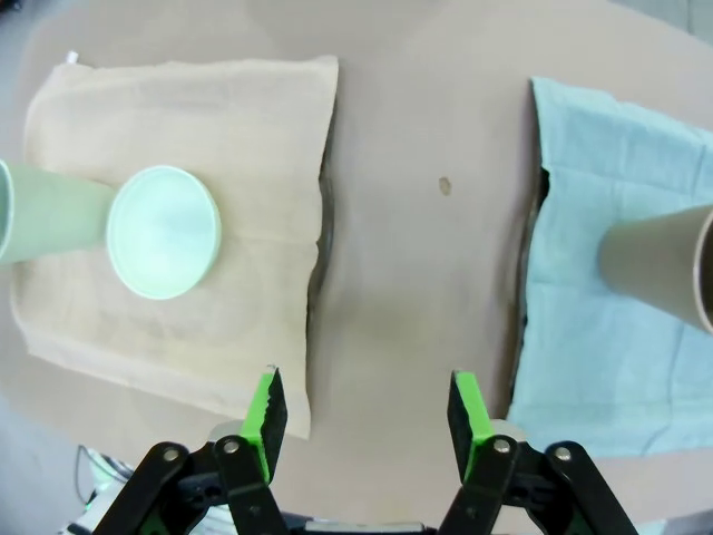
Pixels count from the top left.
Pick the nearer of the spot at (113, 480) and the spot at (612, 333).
the spot at (612, 333)
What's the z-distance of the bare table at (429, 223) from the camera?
347 mm
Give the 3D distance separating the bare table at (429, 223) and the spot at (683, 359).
310 mm
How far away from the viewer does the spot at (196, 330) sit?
367 mm
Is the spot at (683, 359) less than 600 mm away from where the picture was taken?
yes
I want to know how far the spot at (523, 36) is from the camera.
317 mm
